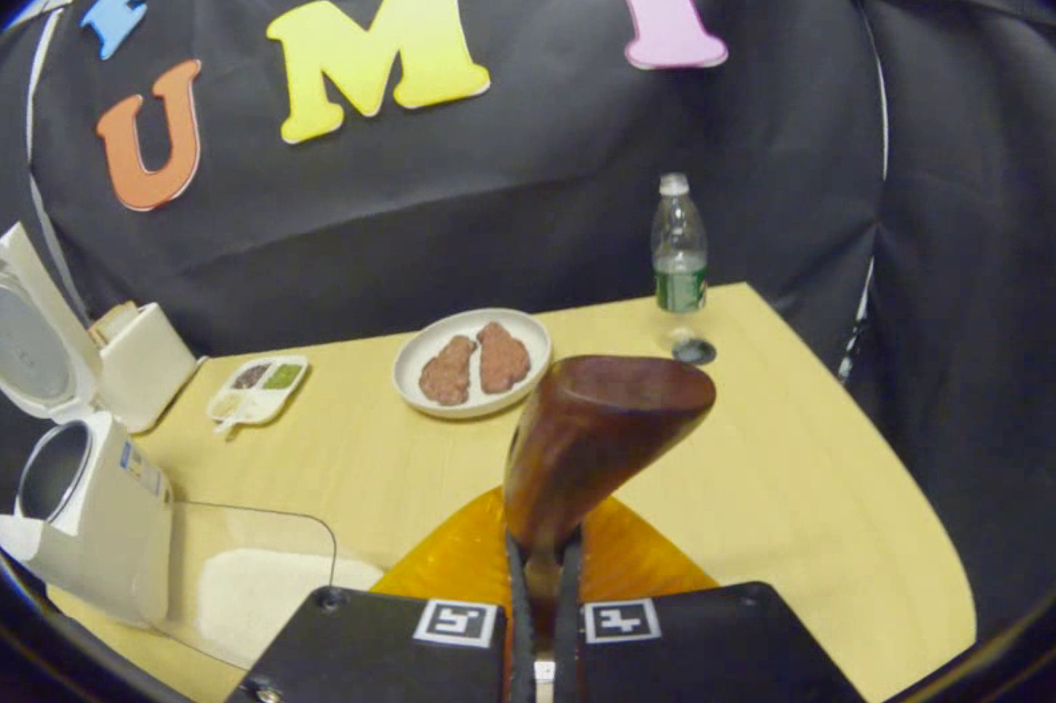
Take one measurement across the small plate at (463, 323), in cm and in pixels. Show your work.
Physical span ≈ 20.5 cm
Edge pixels: (395, 385), (550, 342)
Span in pixels = √((550 − 395)² + (385 − 342)²) = 161 px
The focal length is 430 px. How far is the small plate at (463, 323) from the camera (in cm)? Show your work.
Distance = focal length × physical span ÷ span in pixels = 430 × 20.5 ÷ 161 = 54.8 cm
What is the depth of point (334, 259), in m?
0.68
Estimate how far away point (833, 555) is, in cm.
21.7
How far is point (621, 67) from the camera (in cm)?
55.2
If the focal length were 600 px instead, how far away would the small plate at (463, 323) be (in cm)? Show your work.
Distance = focal length × physical span ÷ span in pixels = 600 × 20.5 ÷ 161 = 76.4 cm
